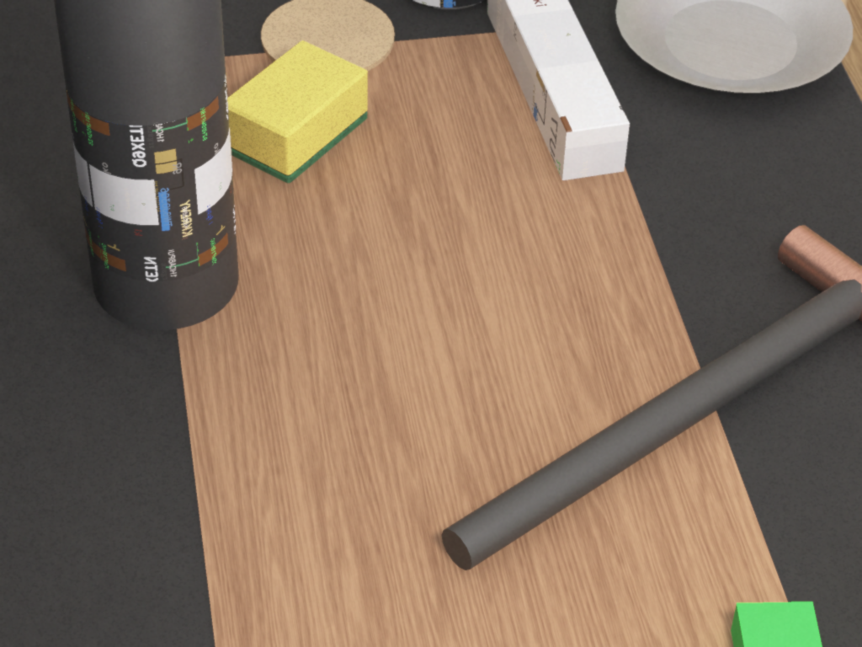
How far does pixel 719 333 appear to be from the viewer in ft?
3.896

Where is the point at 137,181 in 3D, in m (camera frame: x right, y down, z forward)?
(-0.161, -0.078, 1.097)

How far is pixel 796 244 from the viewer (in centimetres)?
120.8

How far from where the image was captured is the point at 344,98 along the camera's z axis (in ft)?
4.211

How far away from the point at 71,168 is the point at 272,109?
13.7cm

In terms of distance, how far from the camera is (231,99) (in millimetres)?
1268

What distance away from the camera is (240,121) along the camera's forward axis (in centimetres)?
126.4

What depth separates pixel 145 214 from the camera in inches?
43.84

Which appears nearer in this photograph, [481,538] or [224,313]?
[481,538]

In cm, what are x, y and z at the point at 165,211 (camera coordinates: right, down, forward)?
(-14.8, -6.3, 111.3)

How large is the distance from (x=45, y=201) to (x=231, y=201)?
0.162m

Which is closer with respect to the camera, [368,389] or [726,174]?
[368,389]

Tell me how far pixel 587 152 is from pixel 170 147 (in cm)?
30.5

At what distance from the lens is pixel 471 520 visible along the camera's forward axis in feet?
3.438

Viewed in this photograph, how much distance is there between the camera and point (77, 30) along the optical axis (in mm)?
1037

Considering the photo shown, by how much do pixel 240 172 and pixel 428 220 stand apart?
12.8 cm

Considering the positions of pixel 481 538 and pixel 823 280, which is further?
pixel 823 280

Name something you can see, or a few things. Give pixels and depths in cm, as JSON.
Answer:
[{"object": "coaster", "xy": [331, 30], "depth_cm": 138.3}, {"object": "plate", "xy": [738, 40], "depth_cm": 138.6}]
